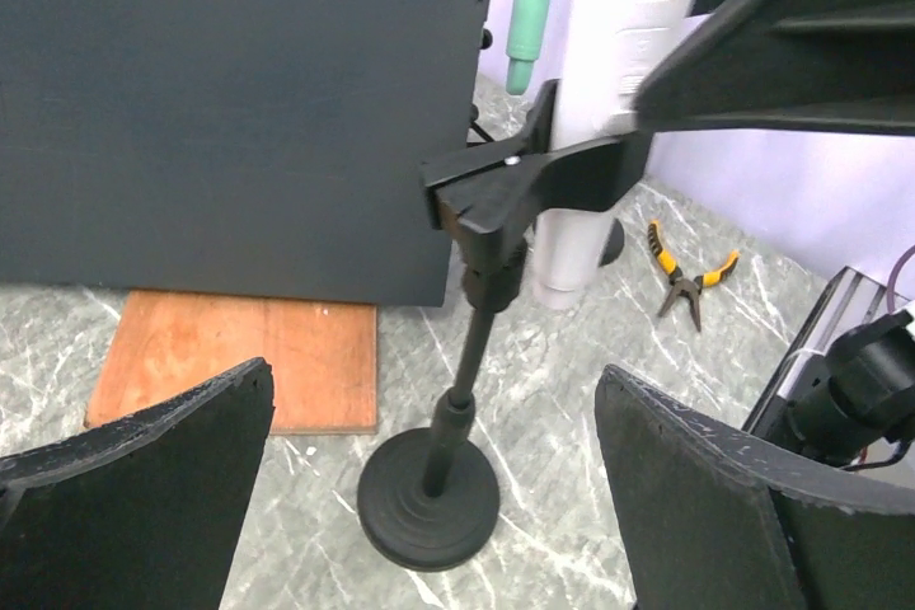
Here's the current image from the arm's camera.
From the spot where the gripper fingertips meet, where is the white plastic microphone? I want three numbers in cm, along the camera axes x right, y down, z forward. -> (5.5, -9.6, 0.7)
